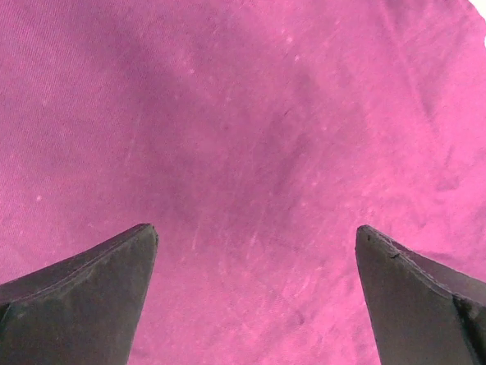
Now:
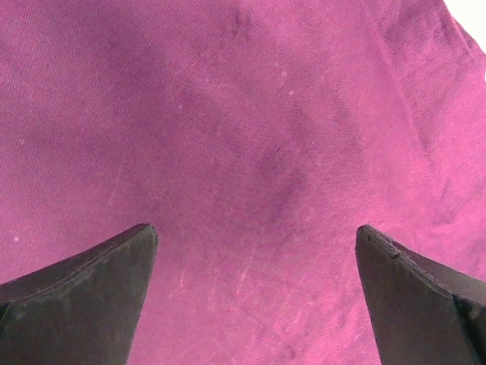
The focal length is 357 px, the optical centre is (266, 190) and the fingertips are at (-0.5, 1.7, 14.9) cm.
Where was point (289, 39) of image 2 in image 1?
[294, 5]
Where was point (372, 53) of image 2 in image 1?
[374, 19]
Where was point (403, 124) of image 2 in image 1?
[406, 89]
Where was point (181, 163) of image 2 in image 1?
[192, 127]
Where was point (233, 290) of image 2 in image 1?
[243, 254]
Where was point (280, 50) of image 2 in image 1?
[285, 16]
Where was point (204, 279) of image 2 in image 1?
[214, 243]
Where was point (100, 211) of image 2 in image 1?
[116, 172]
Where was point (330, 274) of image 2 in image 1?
[337, 240]
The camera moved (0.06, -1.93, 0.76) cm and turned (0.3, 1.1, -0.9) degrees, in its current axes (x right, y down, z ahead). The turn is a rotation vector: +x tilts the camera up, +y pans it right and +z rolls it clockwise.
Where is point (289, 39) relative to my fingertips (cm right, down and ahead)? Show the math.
Match in image 1: (294, 5)
Lens distortion: small
Corrected for the turn = (294, 5) rotated by (-0.3, -1.1, 0.9) degrees = (290, 8)
Parallax in y = 8 - 39 = -31 px
Pixels from centre = 8 - 190 = -182 px
Depth = (focal length * move down - pixels from centre * move ahead) / parallax = (357 * (-1.93) - (-182) * 0.76) / (-31) = (-689.01 - (-138.32)) / (-31) = -550.69 / (-31) = 17.8 cm
Right of the camera = (x - centre x) * depth / focal length = (289 - 266) * 17.8 / 357 = 1.1 cm
Down from the camera = (y - centre y) * depth / focal length = (39 - 190) * 17.8 / 357 = -7.5 cm
From the fingertips = (right, down, depth) - fingertips = (1.1, -7.5, 17.8) - (-0.5, 1.7, 14.9) = (1.6, -9.2, 2.9) cm
Between the fingers? no
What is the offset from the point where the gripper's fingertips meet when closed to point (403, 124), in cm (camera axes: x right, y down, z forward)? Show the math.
Match in image 1: (406, 89)
Lens distortion: small
Corrected for the turn = (406, 89) rotated by (-0.3, -1.1, 0.9) degrees = (399, 94)
Parallax in y = 94 - 124 = -30 px
Pixels from centre = 94 - 190 = -96 px
Depth = (focal length * move down - pixels from centre * move ahead) / parallax = (357 * (-1.93) - (-96) * 0.76) / (-30) = (-689.01 - (-72.96)) / (-30) = -616.05 / (-30) = 20.5 cm
Right of the camera = (x - centre x) * depth / focal length = (403 - 266) * 20.5 / 357 = 7.9 cm
Down from the camera = (y - centre y) * depth / focal length = (124 - 190) * 20.5 / 357 = -3.8 cm
From the fingertips = (right, down, depth) - fingertips = (7.9, -3.8, 20.5) - (-0.5, 1.7, 14.9) = (8.4, -5.5, 5.6) cm
Between the fingers? no
